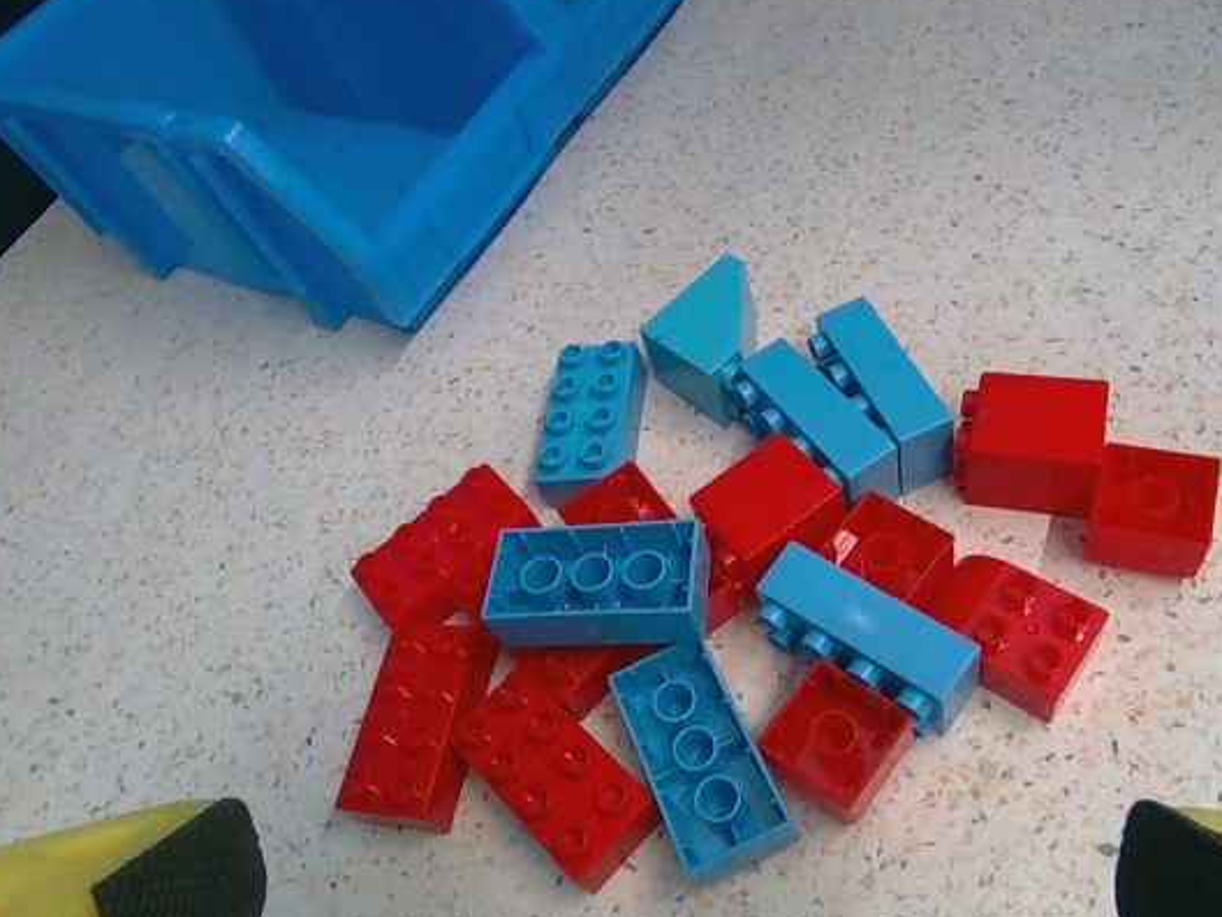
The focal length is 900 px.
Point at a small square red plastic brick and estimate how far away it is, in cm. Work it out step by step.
Pixel: (1151, 524)
Opposite edges: (1143, 571), (1164, 450)
Apparent size = sqrt((1164 - 1143)**2 + (571 - 450)**2) = 123 px
Physical size ~ 3.6 cm
Distance = focal length * physical size / apparent size = 900 * 3.6 / 123 = 26.3 cm
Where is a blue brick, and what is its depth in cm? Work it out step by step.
Pixel: (725, 811)
Opposite edges: (646, 659), (748, 864)
Apparent size = sqrt((748 - 646)**2 + (864 - 659)**2) = 229 px
Physical size ~ 6.5 cm
Distance = focal length * physical size / apparent size = 900 * 6.5 / 229 = 25.5 cm
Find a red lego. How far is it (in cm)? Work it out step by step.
Pixel: (565, 788)
Opposite edges: (481, 705), (630, 854)
Apparent size = sqrt((630 - 481)**2 + (854 - 705)**2) = 211 px
Physical size ~ 6.5 cm
Distance = focal length * physical size / apparent size = 900 * 6.5 / 211 = 27.7 cm
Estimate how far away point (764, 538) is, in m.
0.276
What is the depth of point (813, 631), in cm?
26.0
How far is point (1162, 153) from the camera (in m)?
0.362
